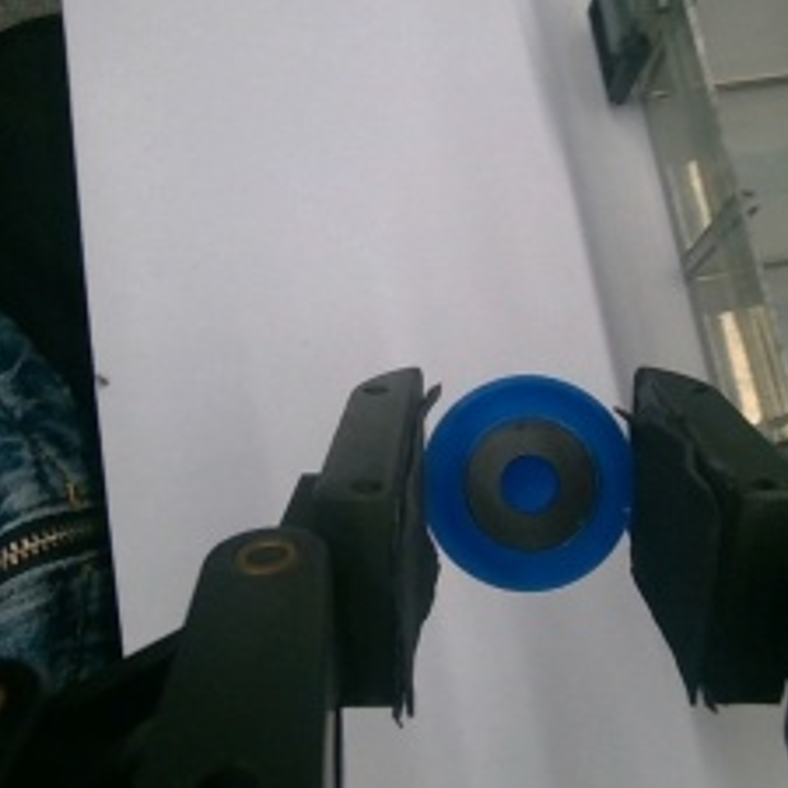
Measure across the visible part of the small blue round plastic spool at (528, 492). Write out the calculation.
Physical span ≈ 2.5 cm
Opposite edges: (528, 376), (528, 590)
Span in pixels = 590 - 376 = 214 px
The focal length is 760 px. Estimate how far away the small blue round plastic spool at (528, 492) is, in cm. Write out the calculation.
Depth = focal length * physical span / span in pixels = 760 * 2.5 / 214 = 8.9 cm
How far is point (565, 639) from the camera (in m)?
0.167
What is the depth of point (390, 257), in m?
0.184
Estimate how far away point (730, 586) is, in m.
0.070
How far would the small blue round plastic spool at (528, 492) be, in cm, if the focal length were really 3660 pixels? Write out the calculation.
Depth = focal length * physical span / span in pixels = 3660 * 2.5 / 214 = 42.8 cm
